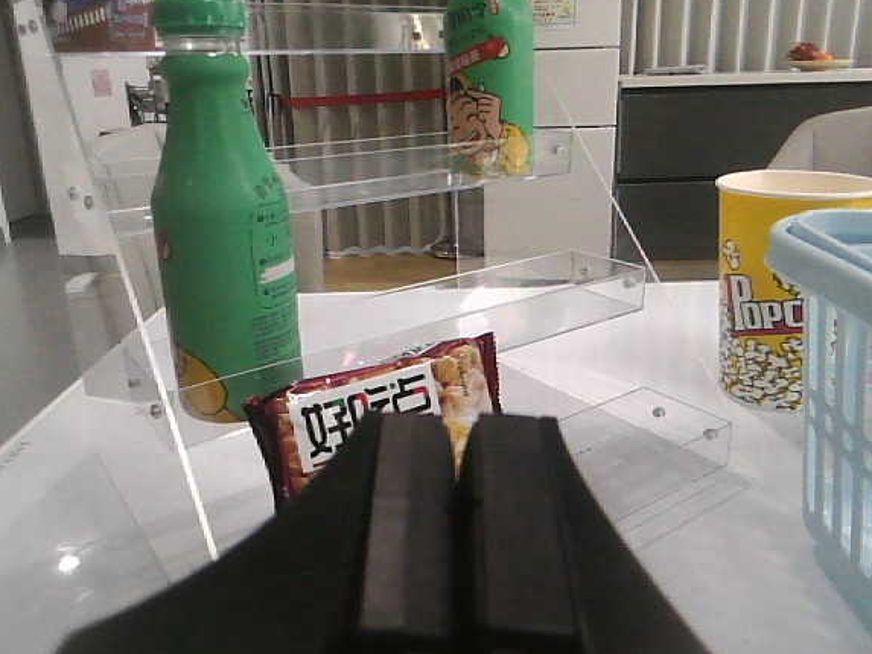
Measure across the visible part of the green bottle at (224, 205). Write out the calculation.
True size ≈ 6.3 cm
Opposite edges: (152, 215), (286, 198)
Size in the image = sqrt((286 - 152)^2 + (215 - 198)^2) = 135 px
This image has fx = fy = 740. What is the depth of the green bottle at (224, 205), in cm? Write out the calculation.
Depth = focal length * true size / size in the image = 740 * 6.3 / 135 = 34.5 cm
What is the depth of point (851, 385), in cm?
35.9
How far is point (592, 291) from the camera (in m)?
0.522
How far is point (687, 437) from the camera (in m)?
0.563
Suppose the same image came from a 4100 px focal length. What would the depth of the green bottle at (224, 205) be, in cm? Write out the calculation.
Depth = focal length * true size / size in the image = 4100 * 6.3 / 135 = 191.3 cm
